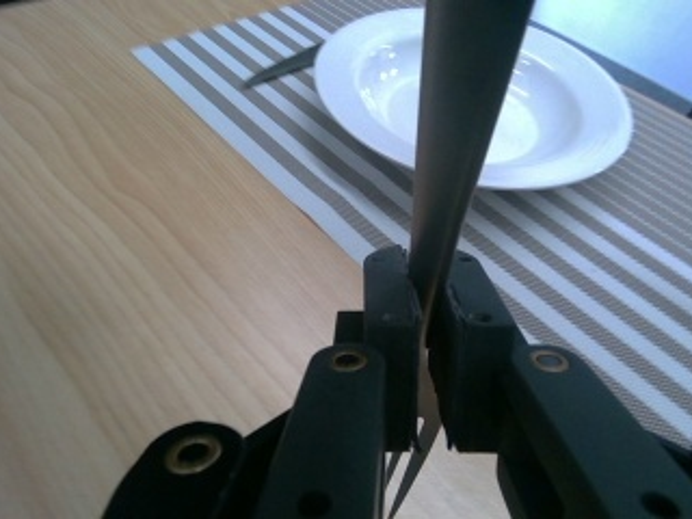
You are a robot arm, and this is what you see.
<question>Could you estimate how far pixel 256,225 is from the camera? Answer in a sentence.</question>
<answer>Pixel 256,225 has a depth from the camera of 26.9 centimeters.</answer>
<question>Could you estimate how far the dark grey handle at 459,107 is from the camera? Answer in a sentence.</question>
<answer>The dark grey handle at 459,107 has a depth from the camera of 5.6 centimeters.</answer>
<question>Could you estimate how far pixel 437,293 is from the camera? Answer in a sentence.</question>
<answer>Pixel 437,293 has a depth from the camera of 8.6 centimeters.</answer>
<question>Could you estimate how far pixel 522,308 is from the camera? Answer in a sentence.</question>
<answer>Pixel 522,308 has a depth from the camera of 24.0 centimeters.</answer>
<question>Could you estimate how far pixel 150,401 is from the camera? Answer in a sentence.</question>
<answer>Pixel 150,401 has a depth from the camera of 20.5 centimeters.</answer>
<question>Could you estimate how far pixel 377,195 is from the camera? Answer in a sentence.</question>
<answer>Pixel 377,195 has a depth from the camera of 28.7 centimeters.</answer>
